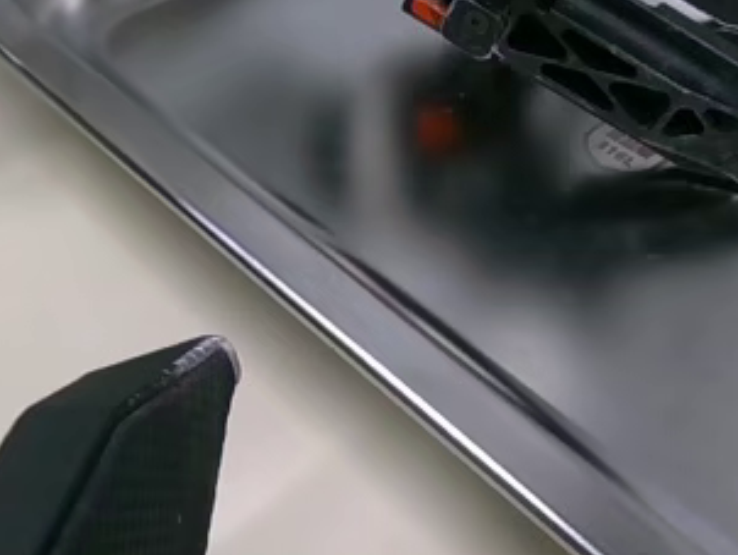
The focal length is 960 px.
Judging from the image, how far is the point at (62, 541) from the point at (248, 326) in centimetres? 12.5 centimetres
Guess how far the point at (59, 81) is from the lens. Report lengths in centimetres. The point at (59, 81) sits about 21.9 centimetres away.
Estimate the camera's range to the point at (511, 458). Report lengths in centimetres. Estimated at 14.2 centimetres.
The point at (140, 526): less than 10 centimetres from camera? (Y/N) Y
